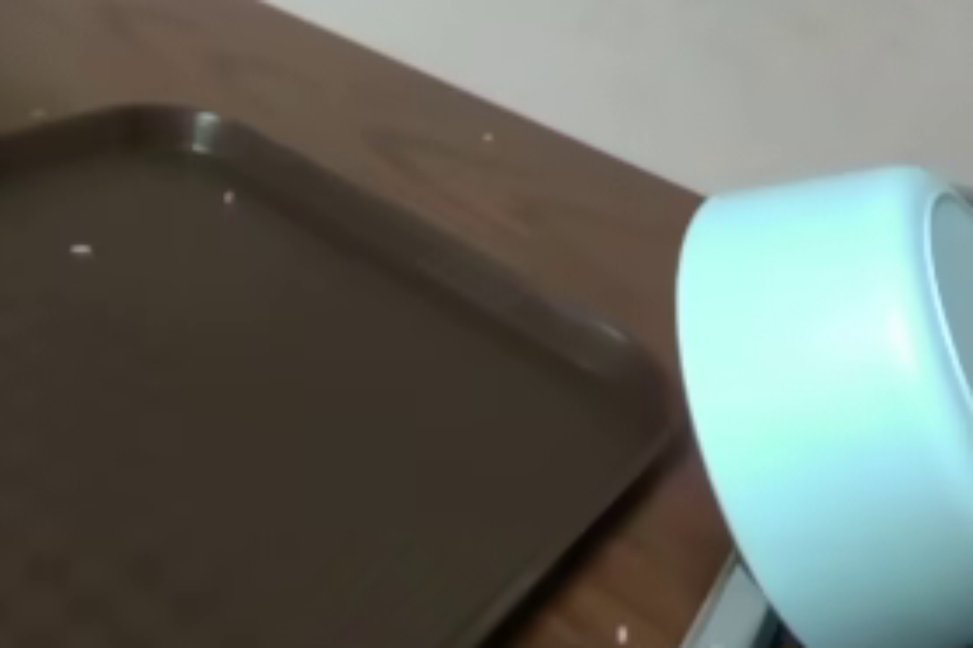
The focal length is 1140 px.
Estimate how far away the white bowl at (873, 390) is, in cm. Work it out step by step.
Physical size ≈ 9.9 cm
Edge pixels: (804, 183), (958, 645)
Apparent size = √((958 - 804)² + (645 - 183)²) = 487 px
Depth = focal length × physical size / apparent size = 1140 × 9.9 / 487 = 23.2 cm
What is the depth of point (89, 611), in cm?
30.0
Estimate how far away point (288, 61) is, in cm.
66.2
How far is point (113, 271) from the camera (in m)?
0.436
